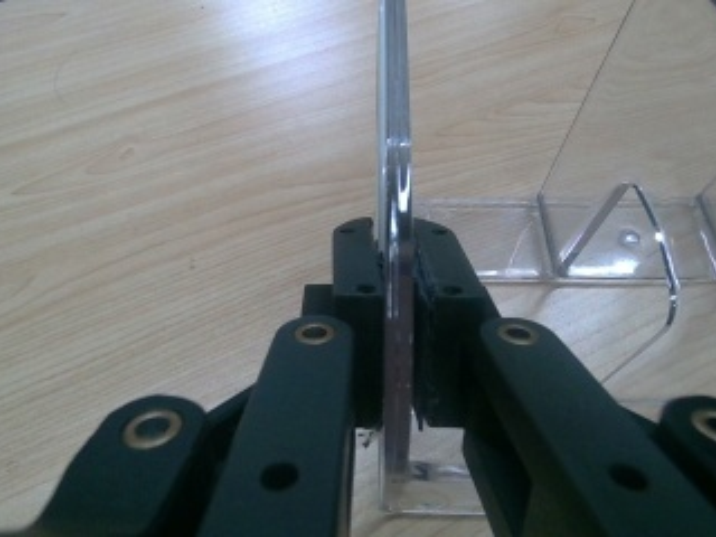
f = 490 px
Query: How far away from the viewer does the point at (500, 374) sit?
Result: 7 cm
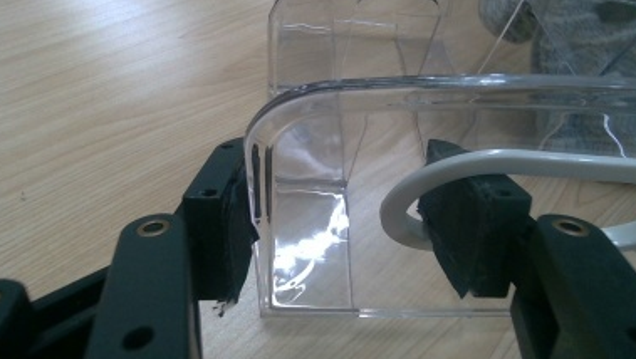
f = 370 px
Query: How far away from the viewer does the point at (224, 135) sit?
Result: 24 cm
